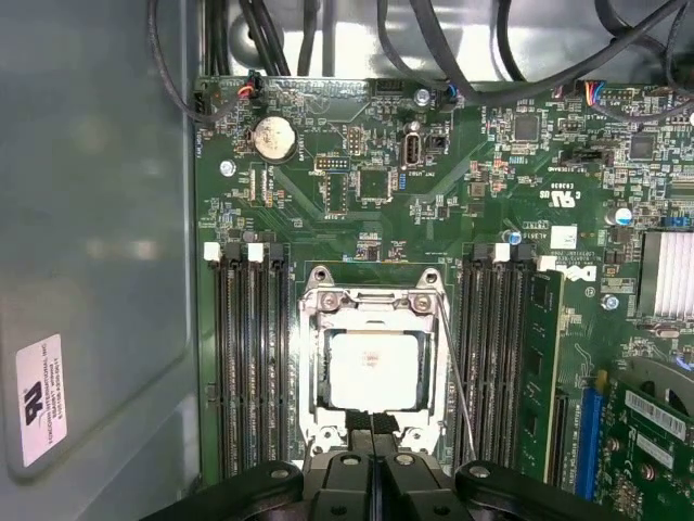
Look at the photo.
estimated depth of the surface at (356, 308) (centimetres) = 21.6
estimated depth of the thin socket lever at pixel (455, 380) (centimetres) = 22.4
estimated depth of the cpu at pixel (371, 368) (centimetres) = 21.7
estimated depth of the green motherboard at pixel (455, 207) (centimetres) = 21.7
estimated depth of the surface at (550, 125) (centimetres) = 21.2
